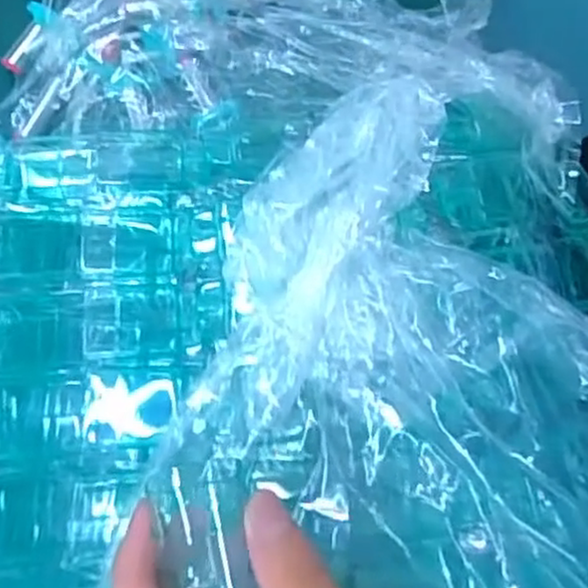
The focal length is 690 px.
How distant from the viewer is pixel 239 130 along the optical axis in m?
0.366

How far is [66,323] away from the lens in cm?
35.5

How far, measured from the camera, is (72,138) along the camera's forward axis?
13.93 inches

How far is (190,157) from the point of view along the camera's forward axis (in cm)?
36.5

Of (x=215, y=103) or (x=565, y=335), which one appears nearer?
(x=565, y=335)

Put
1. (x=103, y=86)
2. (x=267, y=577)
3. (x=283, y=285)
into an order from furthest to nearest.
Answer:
(x=103, y=86), (x=283, y=285), (x=267, y=577)

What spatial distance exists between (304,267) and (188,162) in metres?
0.098

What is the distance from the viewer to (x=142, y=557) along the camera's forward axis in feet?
0.845

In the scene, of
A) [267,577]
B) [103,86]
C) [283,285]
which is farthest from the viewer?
[103,86]

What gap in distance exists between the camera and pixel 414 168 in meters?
0.320

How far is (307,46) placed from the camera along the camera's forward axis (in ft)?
1.216

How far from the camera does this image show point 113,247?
35.9 centimetres

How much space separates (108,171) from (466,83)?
0.661ft

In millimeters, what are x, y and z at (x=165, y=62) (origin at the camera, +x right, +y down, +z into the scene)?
(-72, -129, 360)

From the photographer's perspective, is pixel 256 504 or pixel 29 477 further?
pixel 29 477

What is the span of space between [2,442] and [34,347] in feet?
0.147

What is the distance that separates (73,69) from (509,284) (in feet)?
0.818

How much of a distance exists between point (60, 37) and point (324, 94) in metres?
0.149

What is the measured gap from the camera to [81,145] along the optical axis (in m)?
0.356

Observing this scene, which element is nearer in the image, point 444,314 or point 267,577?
point 267,577

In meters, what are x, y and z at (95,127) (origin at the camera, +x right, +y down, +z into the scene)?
(-0.108, -0.091, 0.356)

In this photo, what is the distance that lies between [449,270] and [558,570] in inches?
5.05

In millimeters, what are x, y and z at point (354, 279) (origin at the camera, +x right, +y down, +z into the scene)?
(27, -10, 327)
